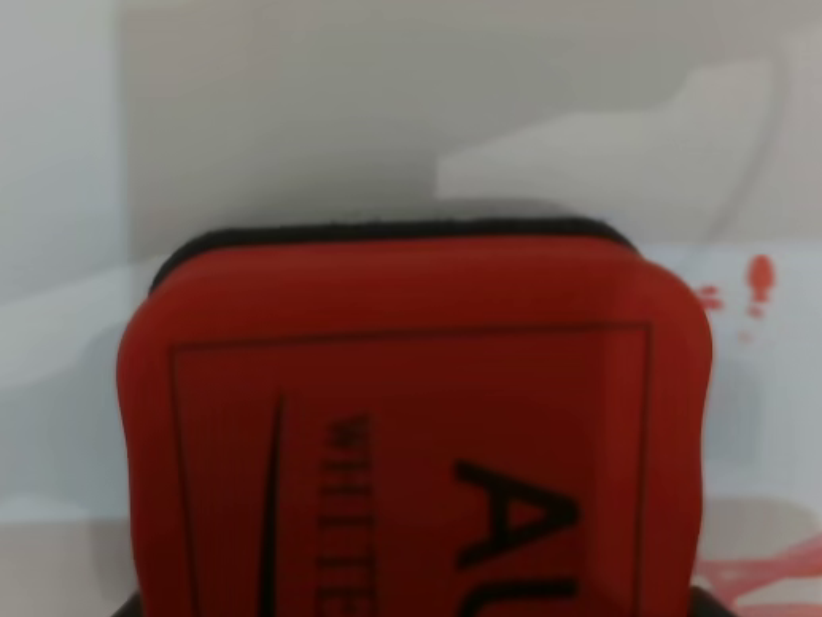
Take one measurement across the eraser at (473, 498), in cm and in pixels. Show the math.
True span ~ 5.1 cm
Edge pixels: (131, 498), (701, 498)
Span in the image = 701 - 131 = 570 px
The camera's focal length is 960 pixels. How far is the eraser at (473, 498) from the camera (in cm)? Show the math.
Distance = focal length * true span / span in the image = 960 * 5.1 / 570 = 8.6 cm
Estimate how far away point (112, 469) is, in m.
0.112
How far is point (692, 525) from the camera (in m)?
0.088
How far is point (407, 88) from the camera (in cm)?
9.8
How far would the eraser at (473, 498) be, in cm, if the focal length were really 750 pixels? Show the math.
Distance = focal length * true span / span in the image = 750 * 5.1 / 570 = 6.7 cm
